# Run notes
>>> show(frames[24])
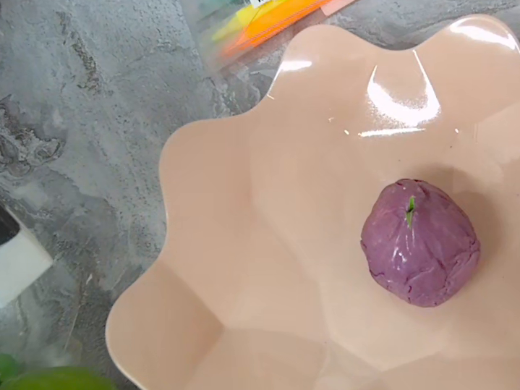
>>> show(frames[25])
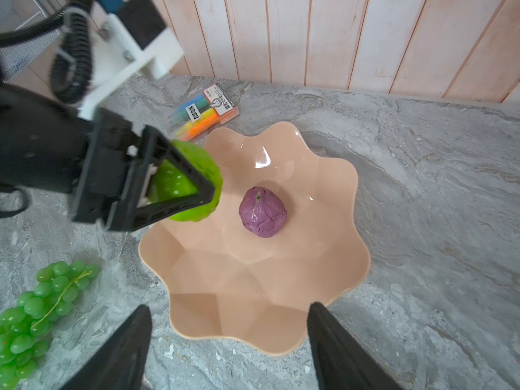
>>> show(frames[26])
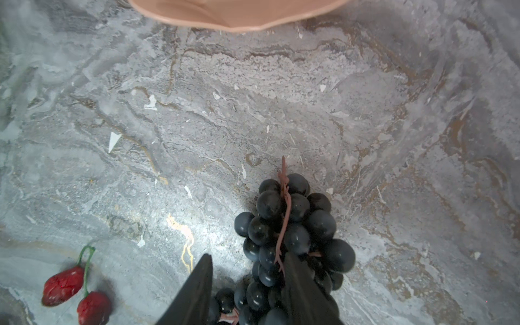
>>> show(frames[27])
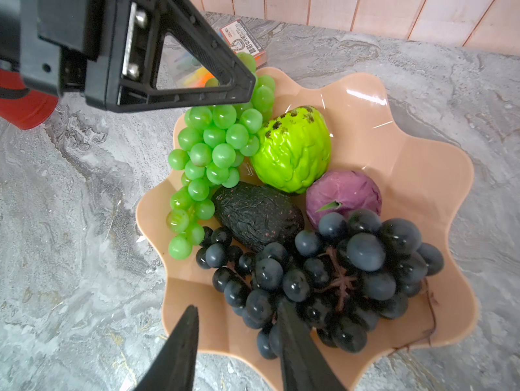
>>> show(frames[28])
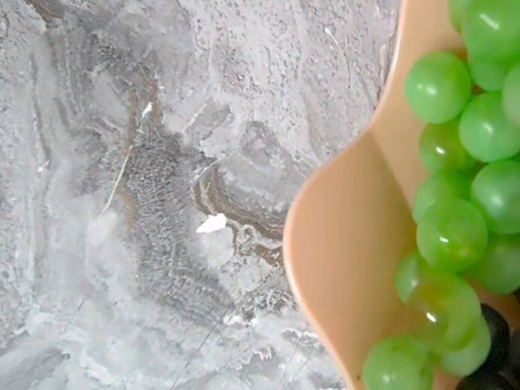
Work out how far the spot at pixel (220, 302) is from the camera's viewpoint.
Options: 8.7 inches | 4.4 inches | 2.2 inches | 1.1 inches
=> 8.7 inches
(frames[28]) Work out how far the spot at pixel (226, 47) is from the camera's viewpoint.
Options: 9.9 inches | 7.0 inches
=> 9.9 inches
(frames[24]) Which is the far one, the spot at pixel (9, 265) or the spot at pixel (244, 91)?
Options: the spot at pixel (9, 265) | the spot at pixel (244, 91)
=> the spot at pixel (244, 91)
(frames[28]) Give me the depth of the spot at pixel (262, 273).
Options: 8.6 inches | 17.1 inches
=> 8.6 inches
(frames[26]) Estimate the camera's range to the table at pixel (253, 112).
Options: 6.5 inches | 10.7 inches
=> 6.5 inches
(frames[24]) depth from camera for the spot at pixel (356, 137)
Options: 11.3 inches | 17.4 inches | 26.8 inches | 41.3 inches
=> 11.3 inches
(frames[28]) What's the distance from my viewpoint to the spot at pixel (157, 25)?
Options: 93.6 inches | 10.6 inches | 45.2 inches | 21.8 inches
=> 10.6 inches
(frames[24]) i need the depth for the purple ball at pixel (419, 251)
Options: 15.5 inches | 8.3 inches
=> 8.3 inches
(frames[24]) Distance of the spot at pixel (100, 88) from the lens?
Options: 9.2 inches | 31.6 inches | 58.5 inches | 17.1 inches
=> 17.1 inches
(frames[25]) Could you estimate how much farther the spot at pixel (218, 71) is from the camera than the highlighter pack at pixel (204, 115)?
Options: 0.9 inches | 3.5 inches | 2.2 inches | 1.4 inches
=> 3.5 inches
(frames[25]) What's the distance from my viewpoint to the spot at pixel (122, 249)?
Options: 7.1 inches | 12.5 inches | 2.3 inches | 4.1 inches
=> 12.5 inches
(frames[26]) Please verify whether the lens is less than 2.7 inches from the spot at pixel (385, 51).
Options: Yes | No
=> No
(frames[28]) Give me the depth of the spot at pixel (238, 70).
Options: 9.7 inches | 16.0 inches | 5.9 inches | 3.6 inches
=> 9.7 inches
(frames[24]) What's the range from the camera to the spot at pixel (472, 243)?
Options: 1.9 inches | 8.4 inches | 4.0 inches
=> 8.4 inches
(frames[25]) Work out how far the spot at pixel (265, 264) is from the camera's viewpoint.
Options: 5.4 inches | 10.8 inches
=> 10.8 inches
